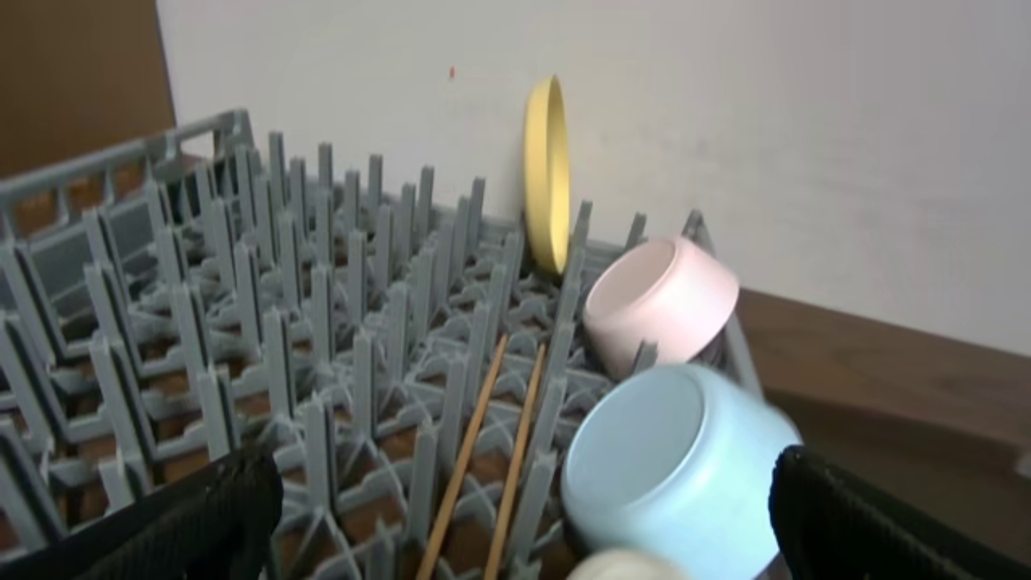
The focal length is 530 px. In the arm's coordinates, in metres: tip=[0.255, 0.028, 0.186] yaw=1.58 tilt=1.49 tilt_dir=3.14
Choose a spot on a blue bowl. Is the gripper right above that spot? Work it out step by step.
Blue bowl: pixel (674, 459)
Spot straight below the gripper: below the picture
Gap right in the picture ≈ 0.083 m
Gap up in the picture ≈ 0.090 m
Picture right, in the arm's axes = (cos(yaw), sin(yaw)) = (cos(1.58), sin(1.58)) = (-0.009, 1.000)
Picture up, in the arm's axes = (-sin(yaw), cos(yaw)) = (-1.000, -0.009)
Move = gap right × picture right + gap up × picture up = 0.083 × (-0.009, 1.000) + 0.090 × (-1.000, -0.009) = (-0.091, 0.082) m
Target = tip + move = (0.255, 0.028) + (-0.091, 0.082) = (0.164, 0.110) m
Length of the move = √((-0.091)² + 0.082²) = 0.122 m
Lined up (within 0.02 m)? 0.122 ≥ 0.02, so no
